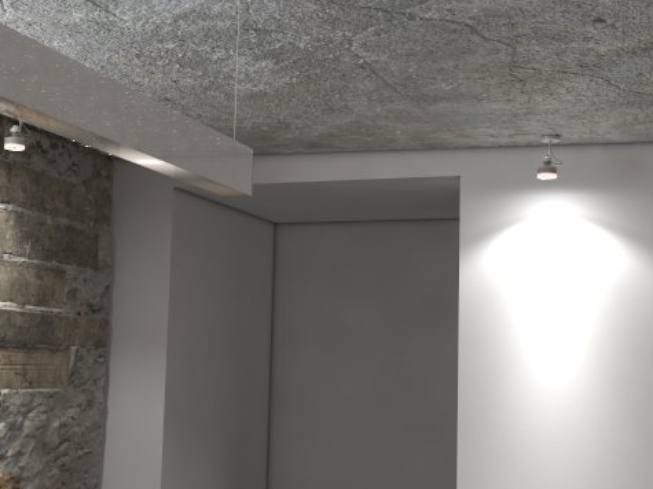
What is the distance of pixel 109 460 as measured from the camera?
539cm

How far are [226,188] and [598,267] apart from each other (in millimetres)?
2475

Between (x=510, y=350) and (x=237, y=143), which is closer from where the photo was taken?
(x=237, y=143)

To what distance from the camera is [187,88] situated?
13.4ft

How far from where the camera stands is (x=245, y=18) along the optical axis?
3.23 m

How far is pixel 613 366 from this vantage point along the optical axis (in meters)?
4.81

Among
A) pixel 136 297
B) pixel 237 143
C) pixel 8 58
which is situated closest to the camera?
pixel 8 58

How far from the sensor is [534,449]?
486 cm

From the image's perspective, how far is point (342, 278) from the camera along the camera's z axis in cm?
659

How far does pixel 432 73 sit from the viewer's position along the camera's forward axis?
12.5 ft

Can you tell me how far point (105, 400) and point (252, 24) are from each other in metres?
2.63

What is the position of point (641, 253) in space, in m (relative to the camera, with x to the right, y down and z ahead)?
(1.21, 0.03, 4.82)

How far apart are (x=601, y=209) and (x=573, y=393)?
0.73 metres

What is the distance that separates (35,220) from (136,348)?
2.84 feet

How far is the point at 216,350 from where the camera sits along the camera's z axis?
5.92 meters

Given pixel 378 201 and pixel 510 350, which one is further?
pixel 378 201

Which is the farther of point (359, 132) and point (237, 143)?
point (359, 132)

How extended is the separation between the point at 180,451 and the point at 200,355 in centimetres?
47

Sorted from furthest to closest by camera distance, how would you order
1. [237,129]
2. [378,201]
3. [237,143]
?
[378,201]
[237,129]
[237,143]

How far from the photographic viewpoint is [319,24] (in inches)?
129

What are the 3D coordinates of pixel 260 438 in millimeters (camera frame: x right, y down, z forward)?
(-354, 1031, 6503)

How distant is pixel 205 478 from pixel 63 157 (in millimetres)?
1736

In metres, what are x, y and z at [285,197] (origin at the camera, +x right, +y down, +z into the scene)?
(-0.20, -0.22, 5.72)
